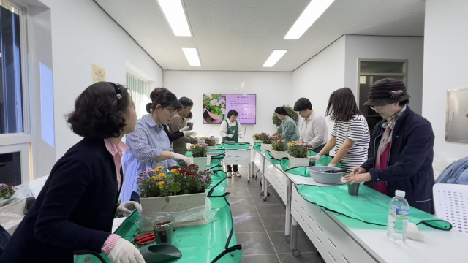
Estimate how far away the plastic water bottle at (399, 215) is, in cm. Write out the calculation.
Endpoints: (401, 190), (395, 241)
True size ~ 22.2 cm
Size in pixels = sqrt((401 - 395)**2 + (241 - 190)**2) = 51 px
Focal length ~ 230 px
Depth = focal length * true size / size in pixels = 230 * 22.2 / 51 = 100.1 cm
